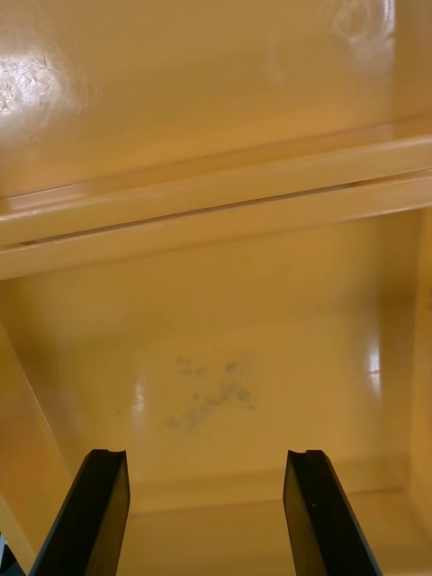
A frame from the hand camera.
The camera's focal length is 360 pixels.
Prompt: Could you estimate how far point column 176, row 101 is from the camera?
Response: 20.1 cm

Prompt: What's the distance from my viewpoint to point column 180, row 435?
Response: 29.6 cm

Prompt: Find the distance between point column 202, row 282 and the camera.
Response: 24.3 cm

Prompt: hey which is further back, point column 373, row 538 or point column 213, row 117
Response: point column 373, row 538

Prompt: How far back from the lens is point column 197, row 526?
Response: 31.9 cm

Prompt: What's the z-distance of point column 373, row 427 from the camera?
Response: 29.0 cm

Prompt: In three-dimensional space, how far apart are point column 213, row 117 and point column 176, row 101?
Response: 2.3 cm

